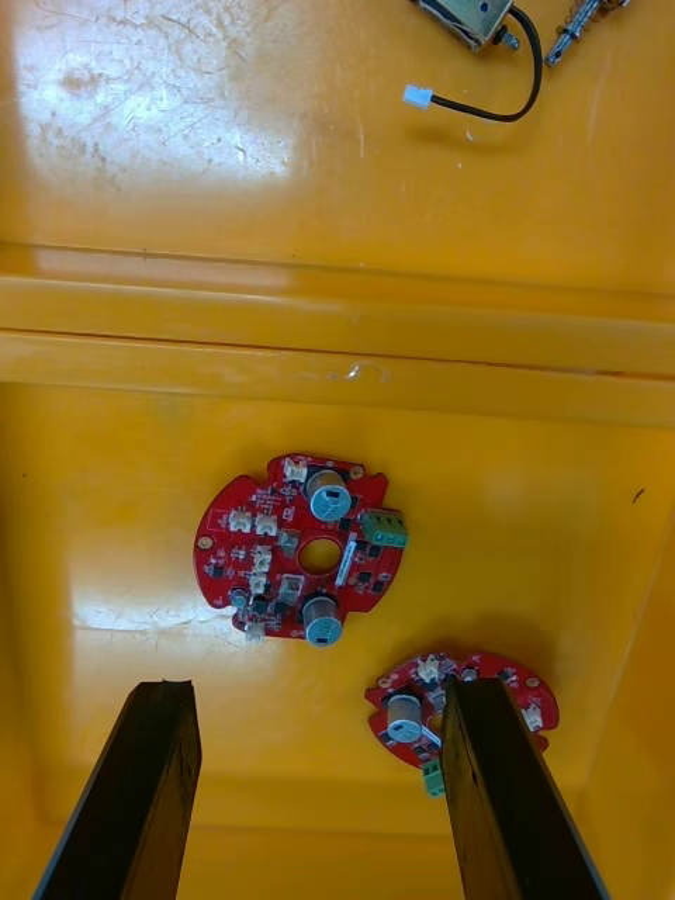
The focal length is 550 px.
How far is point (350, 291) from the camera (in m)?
0.17
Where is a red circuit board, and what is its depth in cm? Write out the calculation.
Location: (224, 564)
Edge pixels: (194, 567), (363, 532)
Size in the image = √((363 - 194)² + (567 - 532)²) = 173 px
Actual size ≈ 7.4 cm
Distance = focal length × actual size / size in the image = 550 × 7.4 / 173 = 23.5 cm
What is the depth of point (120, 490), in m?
0.24
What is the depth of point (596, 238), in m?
0.21
